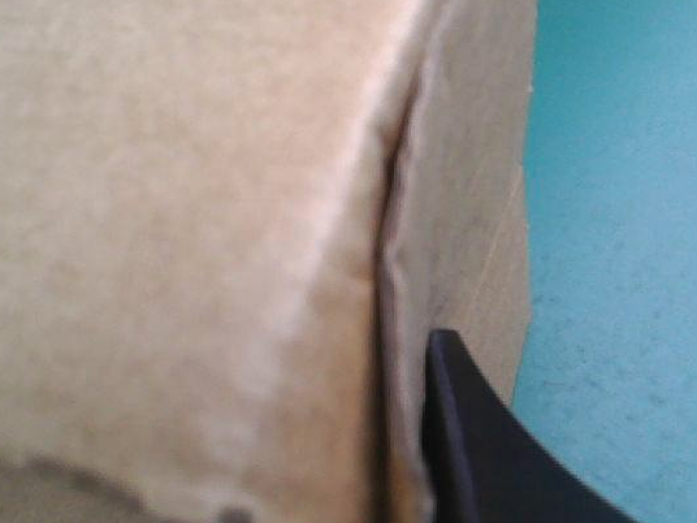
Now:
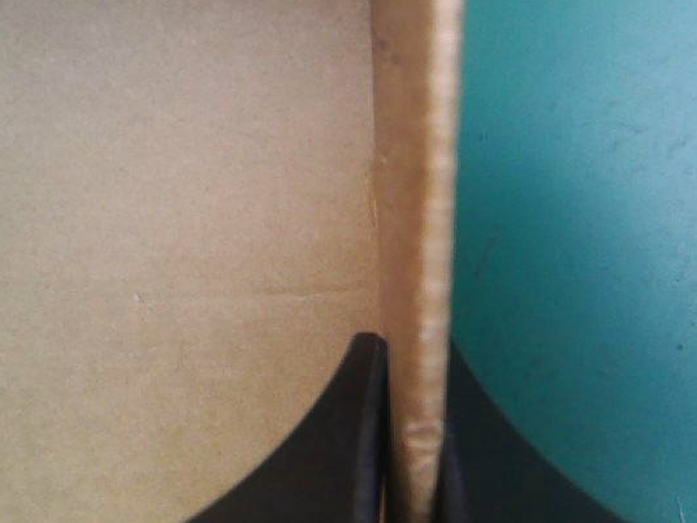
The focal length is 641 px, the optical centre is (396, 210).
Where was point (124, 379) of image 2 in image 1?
out of view
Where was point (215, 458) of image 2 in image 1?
out of view
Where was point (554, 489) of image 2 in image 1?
on the gripper
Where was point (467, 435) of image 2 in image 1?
on the gripper
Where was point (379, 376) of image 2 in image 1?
on the gripper
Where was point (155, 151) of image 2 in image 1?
out of view
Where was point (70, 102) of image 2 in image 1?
out of view
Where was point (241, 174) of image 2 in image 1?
out of view
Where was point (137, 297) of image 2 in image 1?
out of view
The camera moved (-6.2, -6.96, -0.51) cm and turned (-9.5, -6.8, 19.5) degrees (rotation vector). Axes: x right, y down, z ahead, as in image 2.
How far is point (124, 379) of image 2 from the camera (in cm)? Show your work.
Same point in image 1: out of view, so can't triangulate
Depth by eye ≈ 18.2 cm
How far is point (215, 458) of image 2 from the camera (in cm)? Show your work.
Same point in image 1: out of view, so can't triangulate
Depth by eye ≈ 18.8 cm
